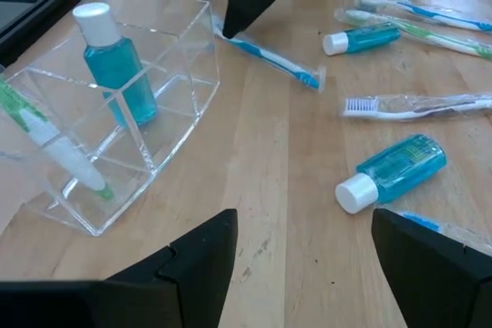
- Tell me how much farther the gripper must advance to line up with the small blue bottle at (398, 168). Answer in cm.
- Roughly 10.1 centimeters.
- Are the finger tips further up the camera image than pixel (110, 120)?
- No.
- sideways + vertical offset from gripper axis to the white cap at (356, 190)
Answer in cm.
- Shift 4.3 centimeters to the right and 2.7 centimeters down.
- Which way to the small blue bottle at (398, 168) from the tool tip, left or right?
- Confirmed: right.
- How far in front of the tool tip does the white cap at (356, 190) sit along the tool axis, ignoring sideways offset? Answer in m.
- 0.083 meters ahead.
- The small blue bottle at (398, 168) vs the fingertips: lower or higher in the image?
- In the image, the small blue bottle at (398, 168) appears higher than the fingertips.
